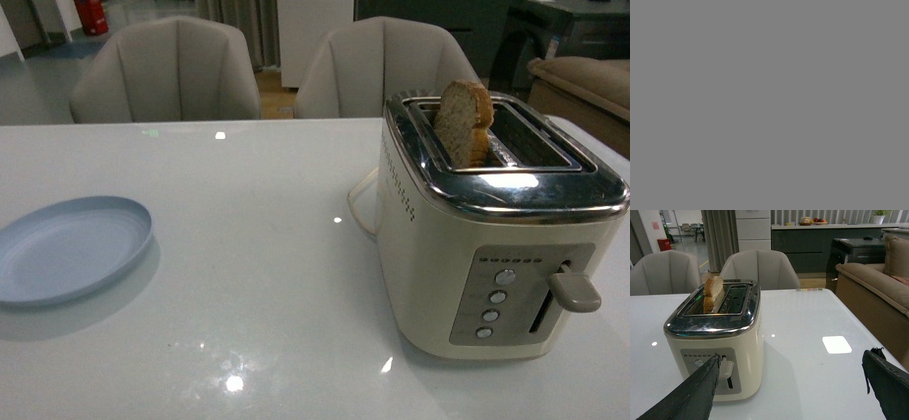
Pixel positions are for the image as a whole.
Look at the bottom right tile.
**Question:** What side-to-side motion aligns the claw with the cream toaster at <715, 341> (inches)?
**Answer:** left: 3.5 in

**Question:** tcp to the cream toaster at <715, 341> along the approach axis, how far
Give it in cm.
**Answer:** 12.5 cm

